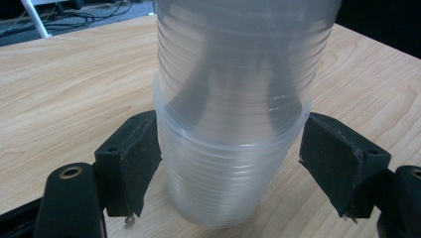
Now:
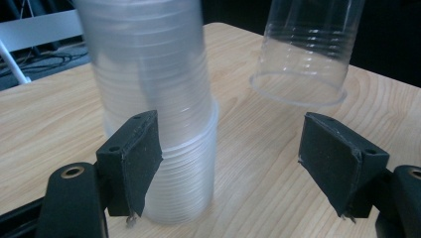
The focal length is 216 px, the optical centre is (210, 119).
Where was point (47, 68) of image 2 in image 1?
[69, 27]
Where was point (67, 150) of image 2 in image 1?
[90, 118]
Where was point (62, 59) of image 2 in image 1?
[84, 20]
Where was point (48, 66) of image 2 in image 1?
[70, 25]
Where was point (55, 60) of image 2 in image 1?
[77, 20]
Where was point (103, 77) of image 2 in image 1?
[177, 25]
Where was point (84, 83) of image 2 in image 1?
[112, 44]
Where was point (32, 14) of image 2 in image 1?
out of view
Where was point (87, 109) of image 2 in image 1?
[115, 74]
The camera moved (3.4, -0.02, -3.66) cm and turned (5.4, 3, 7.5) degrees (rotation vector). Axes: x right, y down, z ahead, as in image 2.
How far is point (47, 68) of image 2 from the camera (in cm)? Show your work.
In image 1: (69, 27)
Lens distortion: small
Without the rotation = (69, 27) rotated by (-5.4, -3, -7.5) degrees = (47, 67)
Shift in y = 67 - 68 = -1 px, too small to triangulate
Estimated depth ≈ 153.7 cm
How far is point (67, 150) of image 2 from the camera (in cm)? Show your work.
In image 1: (90, 118)
Lens distortion: small
Without the rotation = (90, 118) rotated by (-5.4, -3, -7.5) degrees = (76, 156)
Shift in x = 76 - 67 = 9 px, too small to triangulate
Estimated depth ≈ 23.1 cm
